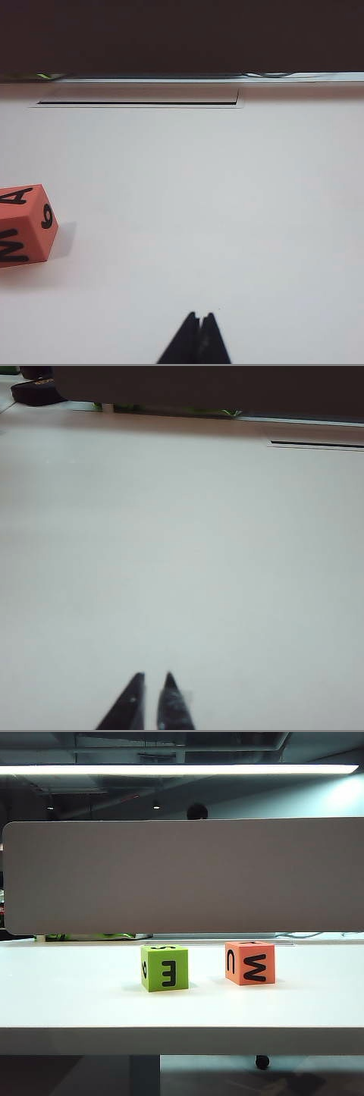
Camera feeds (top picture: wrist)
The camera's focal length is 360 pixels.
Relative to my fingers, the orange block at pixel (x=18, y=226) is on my left.
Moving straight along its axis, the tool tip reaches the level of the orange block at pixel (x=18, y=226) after 165 mm.
